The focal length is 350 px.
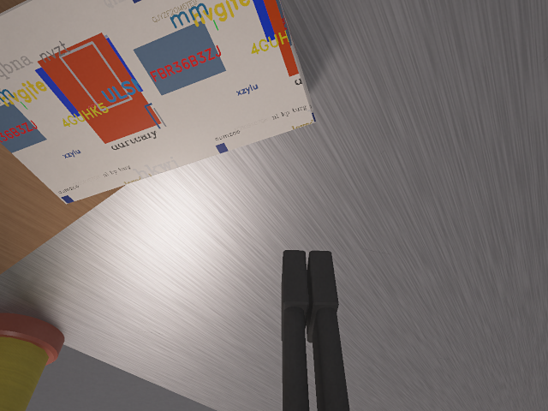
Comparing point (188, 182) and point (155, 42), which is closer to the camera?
point (155, 42)

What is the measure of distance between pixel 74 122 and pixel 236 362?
38.5cm

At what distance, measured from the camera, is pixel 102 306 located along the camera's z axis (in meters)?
0.362

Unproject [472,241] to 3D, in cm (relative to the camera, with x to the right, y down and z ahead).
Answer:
(17.5, 3.2, 30.6)

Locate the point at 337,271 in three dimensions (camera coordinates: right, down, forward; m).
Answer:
(0.061, 0.062, 0.330)

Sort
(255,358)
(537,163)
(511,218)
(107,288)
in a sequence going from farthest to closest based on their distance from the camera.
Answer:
(255,358), (107,288), (511,218), (537,163)

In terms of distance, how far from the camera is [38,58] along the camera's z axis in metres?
0.159

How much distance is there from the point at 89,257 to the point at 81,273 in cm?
2.8

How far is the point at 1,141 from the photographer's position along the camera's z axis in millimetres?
188

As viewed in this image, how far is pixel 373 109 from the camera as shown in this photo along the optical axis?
0.708 feet

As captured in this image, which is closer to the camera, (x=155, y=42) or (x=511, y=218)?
(x=155, y=42)

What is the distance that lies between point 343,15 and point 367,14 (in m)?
0.012

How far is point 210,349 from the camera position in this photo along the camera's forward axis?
43.8 centimetres

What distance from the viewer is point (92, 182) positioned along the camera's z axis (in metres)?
0.209

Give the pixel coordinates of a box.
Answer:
[142,86]

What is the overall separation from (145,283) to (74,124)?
196 mm

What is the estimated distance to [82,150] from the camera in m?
0.193

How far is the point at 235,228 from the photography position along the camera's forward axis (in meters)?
0.286
